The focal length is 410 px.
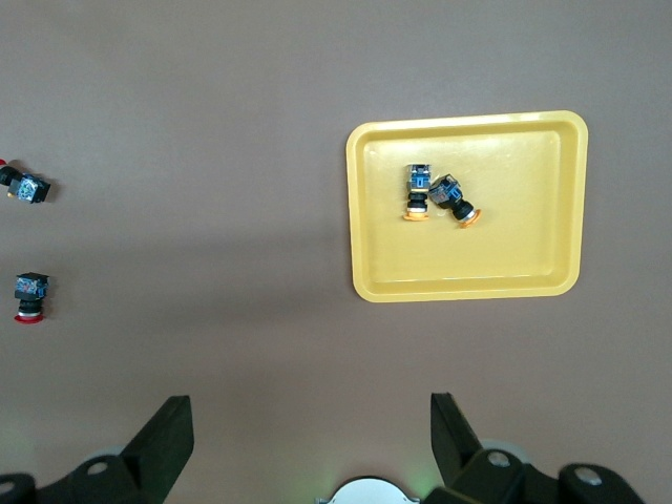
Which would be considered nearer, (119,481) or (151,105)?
(119,481)

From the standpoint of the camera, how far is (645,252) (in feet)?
1.984

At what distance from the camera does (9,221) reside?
655 mm

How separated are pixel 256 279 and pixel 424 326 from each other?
0.278 meters

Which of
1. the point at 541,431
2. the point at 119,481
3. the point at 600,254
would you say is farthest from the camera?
the point at 541,431

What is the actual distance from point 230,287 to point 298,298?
11.2cm

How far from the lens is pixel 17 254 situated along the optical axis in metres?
0.666

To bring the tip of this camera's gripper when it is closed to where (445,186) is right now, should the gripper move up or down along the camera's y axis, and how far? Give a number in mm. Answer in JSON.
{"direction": "up", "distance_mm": 154}

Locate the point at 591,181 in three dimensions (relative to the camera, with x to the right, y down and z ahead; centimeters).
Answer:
(36.9, -10.6, 58.8)

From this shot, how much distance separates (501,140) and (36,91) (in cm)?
69.8

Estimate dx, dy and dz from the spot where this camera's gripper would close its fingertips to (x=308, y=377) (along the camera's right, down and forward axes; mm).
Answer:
(-40, 148, 517)

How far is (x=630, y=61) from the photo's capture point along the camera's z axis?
552 mm

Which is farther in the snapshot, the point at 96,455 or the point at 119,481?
the point at 96,455

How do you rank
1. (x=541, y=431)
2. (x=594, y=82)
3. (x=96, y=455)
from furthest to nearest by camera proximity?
(x=96, y=455) → (x=541, y=431) → (x=594, y=82)

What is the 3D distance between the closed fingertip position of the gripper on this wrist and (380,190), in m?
0.478

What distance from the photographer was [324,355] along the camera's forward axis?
26.42 inches

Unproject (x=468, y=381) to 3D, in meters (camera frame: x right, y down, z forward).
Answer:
(0.214, 0.210, 0.665)

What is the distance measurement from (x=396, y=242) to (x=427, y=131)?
16.7 centimetres

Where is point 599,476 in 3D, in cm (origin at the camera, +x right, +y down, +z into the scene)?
(6.1, 5.2, 9.4)

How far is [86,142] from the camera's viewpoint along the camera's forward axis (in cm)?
62.1

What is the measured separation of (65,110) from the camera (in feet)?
2.011

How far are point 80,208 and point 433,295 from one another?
0.572 meters

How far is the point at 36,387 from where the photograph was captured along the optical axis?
71.8cm

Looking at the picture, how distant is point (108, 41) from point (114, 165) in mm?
178

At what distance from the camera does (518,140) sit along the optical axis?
1.911 ft

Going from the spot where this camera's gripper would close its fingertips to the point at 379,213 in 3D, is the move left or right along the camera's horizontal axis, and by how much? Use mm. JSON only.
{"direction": "right", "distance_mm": 73}

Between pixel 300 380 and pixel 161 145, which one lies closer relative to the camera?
pixel 161 145
